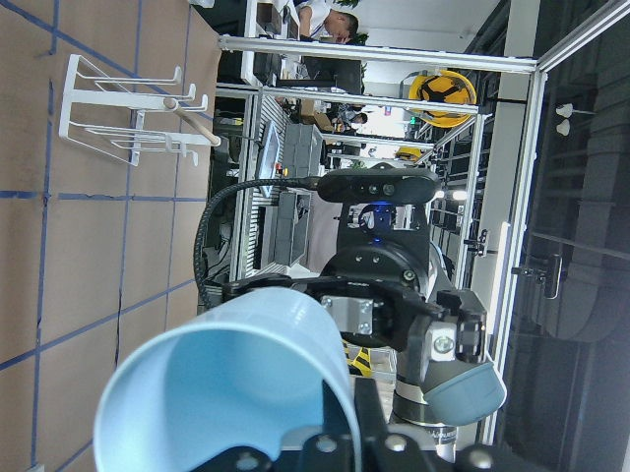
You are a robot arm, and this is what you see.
Query: How far apart, point to point, are pixel (117, 109) and pixel (398, 171) in mm?
Result: Around 707 mm.
Query: How far apart, point to point, are pixel (390, 228) and pixel (445, 57) in mm?
Result: Around 1093 mm.
Query: How far apart, point to point, are pixel (210, 412) and pixel (147, 401) in mm?
Result: Around 36 mm.
